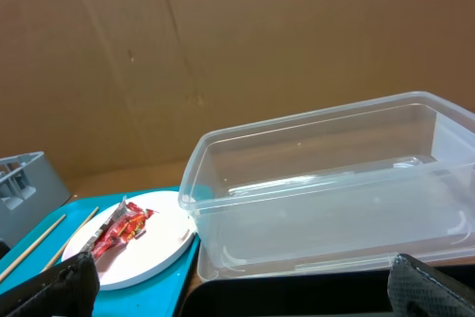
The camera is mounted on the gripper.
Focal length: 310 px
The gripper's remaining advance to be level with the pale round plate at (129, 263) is 220mm.
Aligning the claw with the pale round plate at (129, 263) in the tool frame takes 142mm to the left and 210mm down.
